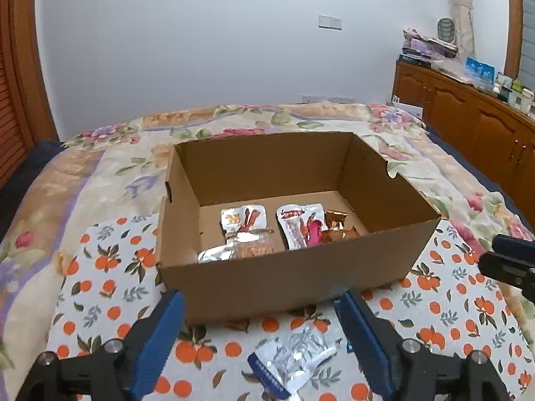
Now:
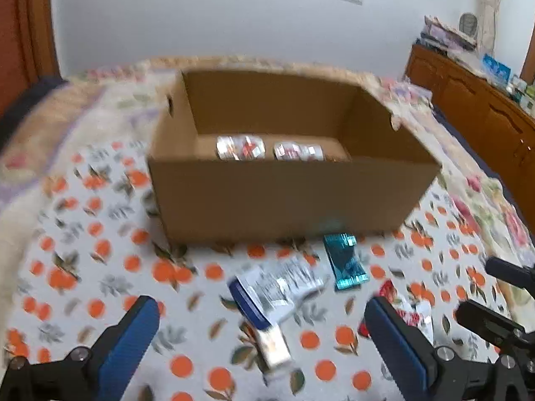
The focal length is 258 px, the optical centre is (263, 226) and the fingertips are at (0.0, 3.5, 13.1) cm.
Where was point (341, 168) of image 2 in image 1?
[344, 246]
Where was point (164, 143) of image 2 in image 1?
[168, 240]
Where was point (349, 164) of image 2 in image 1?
[350, 242]
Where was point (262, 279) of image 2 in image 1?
[278, 354]
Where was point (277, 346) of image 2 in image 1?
out of view
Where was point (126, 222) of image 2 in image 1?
[142, 303]
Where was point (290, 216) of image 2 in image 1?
[299, 292]
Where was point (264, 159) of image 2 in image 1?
[269, 249]
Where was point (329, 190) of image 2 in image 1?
[333, 266]
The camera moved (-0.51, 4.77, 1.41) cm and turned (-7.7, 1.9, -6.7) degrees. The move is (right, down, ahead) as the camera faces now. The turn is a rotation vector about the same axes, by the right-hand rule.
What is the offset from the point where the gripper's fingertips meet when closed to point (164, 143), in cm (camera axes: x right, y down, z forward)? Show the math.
Same point in image 1: (168, 240)
Lens distortion: too large to triangulate
Estimated depth ≈ 22.6 cm
Right of the camera ≈ -9.5 cm
Down from the camera ≈ -7.9 cm
Offset = (right, down, depth) - fingertips = (-9.5, -7.9, 22.6) - (0.0, 3.5, 13.1) = (-9.5, -11.4, 9.5) cm
Between the fingers? no
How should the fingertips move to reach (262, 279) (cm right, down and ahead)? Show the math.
Same point in image 1: (278, 354)
Lens distortion: too large to triangulate
Estimated depth ≈ 25.2 cm
Right of the camera = (x - centre x) · depth / focal length = (262 - 263) · 25.2 / 258 = -0.1 cm
Down from the camera = (y - centre y) · depth / focal length = (279 - 226) · 25.2 / 258 = 5.2 cm
Offset = (right, down, depth) - fingertips = (-0.1, 5.2, 25.2) - (0.0, 3.5, 13.1) = (-0.1, 1.7, 12.1) cm
Between the fingers? no
